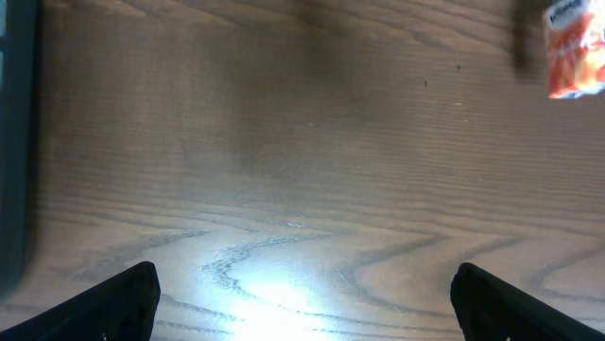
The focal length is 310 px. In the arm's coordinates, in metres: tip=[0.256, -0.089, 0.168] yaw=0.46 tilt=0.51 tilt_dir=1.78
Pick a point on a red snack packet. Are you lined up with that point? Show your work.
Red snack packet: pixel (574, 17)
Going straight down, the gripper lands at: (274, 215)
Error right in the image ≈ 0.221 m
Error up in the image ≈ 0.157 m
Image right, in the arm's axes = (cos(yaw), sin(yaw)) = (cos(0.46), sin(0.46)) = (0.896, 0.444)
Image up, in the arm's axes = (-sin(yaw), cos(yaw)) = (-0.444, 0.896)
Move = error right * image right + error up * image up = 0.221 * (0.896, 0.444) + 0.157 * (-0.444, 0.896) = (0.128, 0.239) m
Goal = tip + move = (0.256, -0.089) + (0.128, 0.239) = (0.384, 0.150) m
Distance to move = sqrt(0.128^2 + 0.239^2) = 0.271 m
Lined up (within 0.02 m)? 0.271 >= 0.02, so no
